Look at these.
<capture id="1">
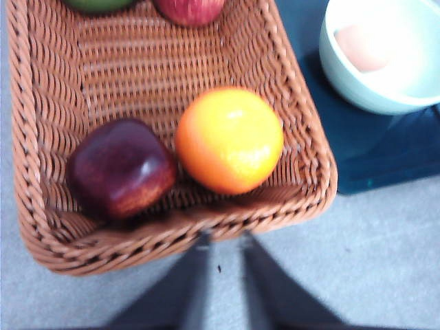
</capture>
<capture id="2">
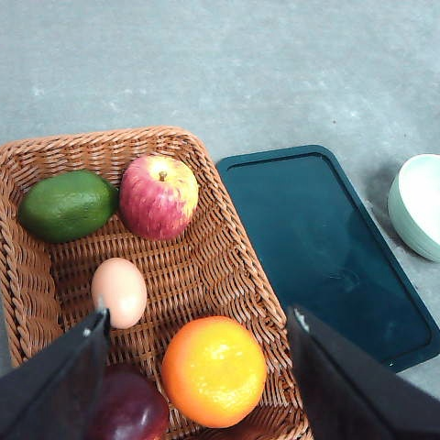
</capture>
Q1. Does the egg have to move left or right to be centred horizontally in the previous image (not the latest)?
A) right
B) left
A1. B

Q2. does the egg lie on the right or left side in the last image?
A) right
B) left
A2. B

